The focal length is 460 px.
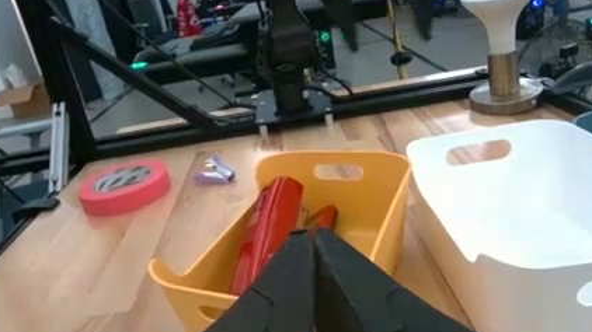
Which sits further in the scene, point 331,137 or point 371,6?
point 371,6

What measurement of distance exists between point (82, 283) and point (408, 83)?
619 mm

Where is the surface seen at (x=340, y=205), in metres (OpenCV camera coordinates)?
(0.040, 0.036, 0.424)

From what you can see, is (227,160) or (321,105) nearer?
(227,160)

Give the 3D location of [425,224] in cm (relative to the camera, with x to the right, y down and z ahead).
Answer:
(10.2, 4.7, 36.5)

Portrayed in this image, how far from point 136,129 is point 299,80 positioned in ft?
0.99

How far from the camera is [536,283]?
9.14 inches

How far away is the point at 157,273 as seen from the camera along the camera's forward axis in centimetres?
26.6

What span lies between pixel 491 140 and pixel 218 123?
44.9cm

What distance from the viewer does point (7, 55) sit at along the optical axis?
3517 millimetres

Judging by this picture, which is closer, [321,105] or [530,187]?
[530,187]

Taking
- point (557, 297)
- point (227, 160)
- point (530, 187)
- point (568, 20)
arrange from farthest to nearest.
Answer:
point (568, 20) > point (227, 160) > point (530, 187) > point (557, 297)

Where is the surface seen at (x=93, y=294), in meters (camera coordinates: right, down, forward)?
(-0.182, 0.116, 0.396)

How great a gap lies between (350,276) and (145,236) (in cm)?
43.9

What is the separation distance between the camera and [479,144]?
16.18 inches

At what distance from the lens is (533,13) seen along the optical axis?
12.076 feet

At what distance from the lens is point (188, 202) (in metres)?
0.54

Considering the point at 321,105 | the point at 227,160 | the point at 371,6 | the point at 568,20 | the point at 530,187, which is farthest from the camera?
the point at 568,20

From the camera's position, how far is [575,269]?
22.7 cm

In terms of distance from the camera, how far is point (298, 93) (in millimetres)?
738

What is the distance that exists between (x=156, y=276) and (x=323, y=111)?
0.51m

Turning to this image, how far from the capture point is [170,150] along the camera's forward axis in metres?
0.72

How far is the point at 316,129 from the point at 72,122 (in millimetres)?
388
